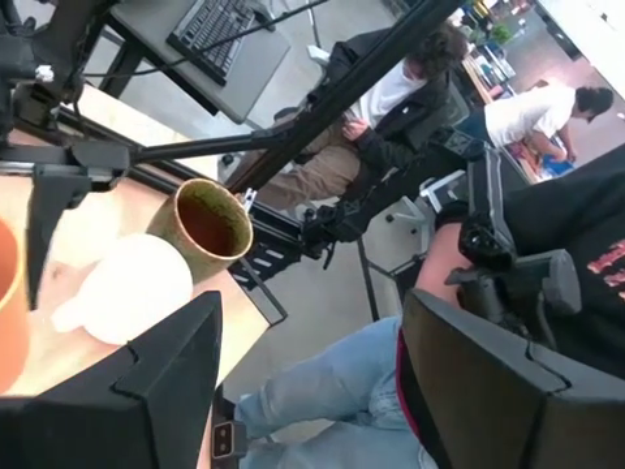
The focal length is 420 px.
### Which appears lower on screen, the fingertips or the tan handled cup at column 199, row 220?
The fingertips.

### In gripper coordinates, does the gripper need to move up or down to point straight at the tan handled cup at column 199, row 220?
Down.

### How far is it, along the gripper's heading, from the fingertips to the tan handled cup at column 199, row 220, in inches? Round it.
15 in forward.

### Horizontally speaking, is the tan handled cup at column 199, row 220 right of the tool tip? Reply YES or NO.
NO

